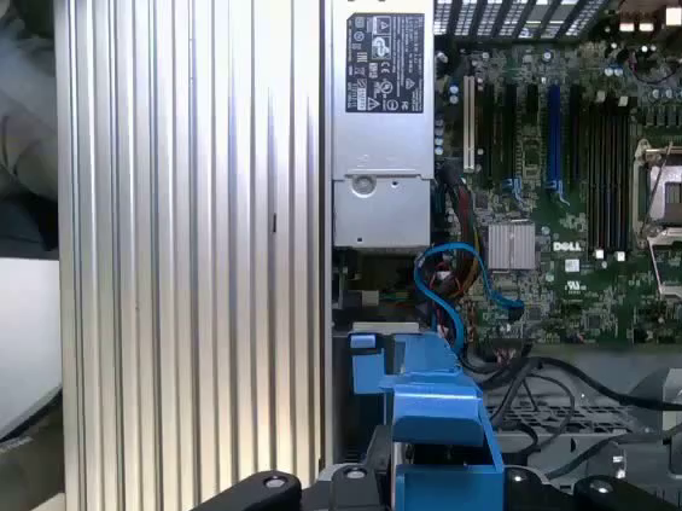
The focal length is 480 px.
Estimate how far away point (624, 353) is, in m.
0.47
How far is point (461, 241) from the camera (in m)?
0.39
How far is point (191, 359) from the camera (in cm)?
46.1
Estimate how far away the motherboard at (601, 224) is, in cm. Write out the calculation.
Physical size ≈ 28.1 cm
Opposite edges: (600, 42), (603, 342)
Size in pixels = √((603 − 600)² + (342 − 42)²) = 300 px
Depth = focal length × physical size / size in pixels = 480 × 28.1 / 300 = 45.0 cm
